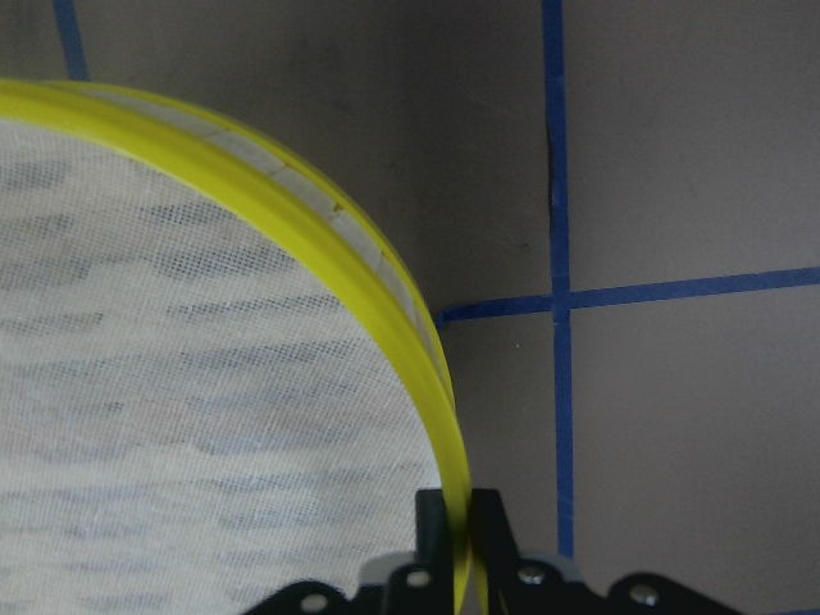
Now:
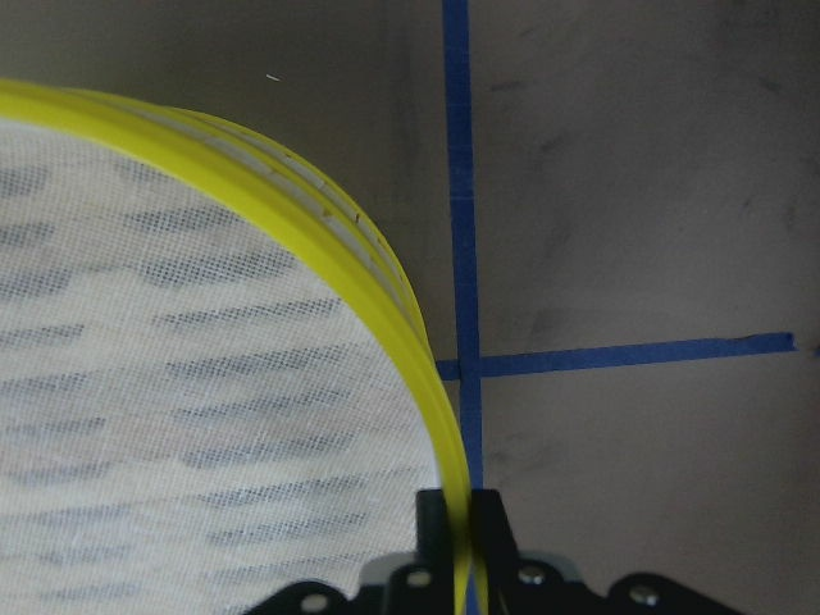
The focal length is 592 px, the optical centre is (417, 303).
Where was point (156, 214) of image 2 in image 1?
moved
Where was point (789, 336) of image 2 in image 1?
hidden
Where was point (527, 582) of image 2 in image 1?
on the gripper
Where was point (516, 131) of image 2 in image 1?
hidden
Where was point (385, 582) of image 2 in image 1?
on the gripper
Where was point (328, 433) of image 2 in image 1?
moved
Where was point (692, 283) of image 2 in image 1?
hidden
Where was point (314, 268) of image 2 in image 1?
moved
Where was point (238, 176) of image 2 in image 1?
moved
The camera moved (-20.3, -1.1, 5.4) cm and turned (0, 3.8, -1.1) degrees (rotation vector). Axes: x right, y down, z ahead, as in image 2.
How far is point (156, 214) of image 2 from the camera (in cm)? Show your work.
Same point in image 1: it moved, so can't triangulate
Depth ≈ 16.2 cm
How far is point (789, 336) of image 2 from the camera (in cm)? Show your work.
Same point in image 1: hidden, so can't triangulate
Depth ≈ 27.6 cm
